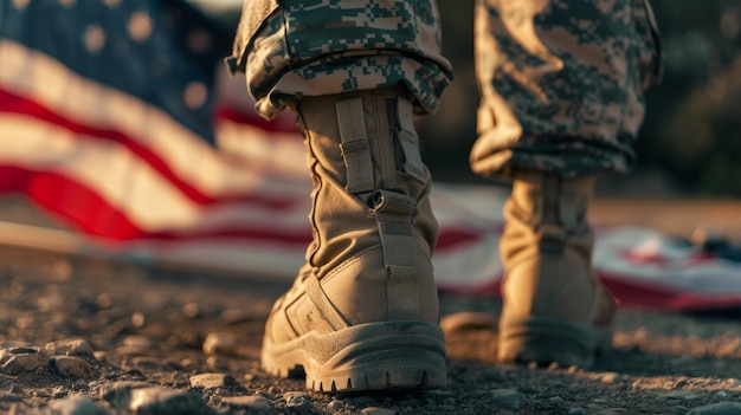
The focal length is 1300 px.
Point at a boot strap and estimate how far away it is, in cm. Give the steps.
Pixel: (398, 253)
Opposite edges: (391, 192), (404, 319)
Size in the image = sqrt((404 - 391)^2 + (319 - 192)^2) = 128 px
Actual size: about 9.3 cm
Distance = focal length * actual size / size in the image = 1300 * 9.3 / 128 = 94.5 cm
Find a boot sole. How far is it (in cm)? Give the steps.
Pixel: (363, 357)
Opposite edges: (262, 362), (444, 355)
Size in the image = sqrt((444 - 262)^2 + (362 - 355)^2) = 182 px
Actual size: about 12.9 cm
Distance = focal length * actual size / size in the image = 1300 * 12.9 / 182 = 92.1 cm
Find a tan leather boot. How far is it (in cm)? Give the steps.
Pixel: (361, 255)
Opposite edges: (359, 388), (368, 92)
Size in the image = sqrt((368 - 359)^2 + (388 - 92)^2) = 296 px
Actual size: about 21.7 cm
Distance = focal length * actual size / size in the image = 1300 * 21.7 / 296 = 95.3 cm
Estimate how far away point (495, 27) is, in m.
1.162
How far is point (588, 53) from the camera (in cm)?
111.9
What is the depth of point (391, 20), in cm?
93.3
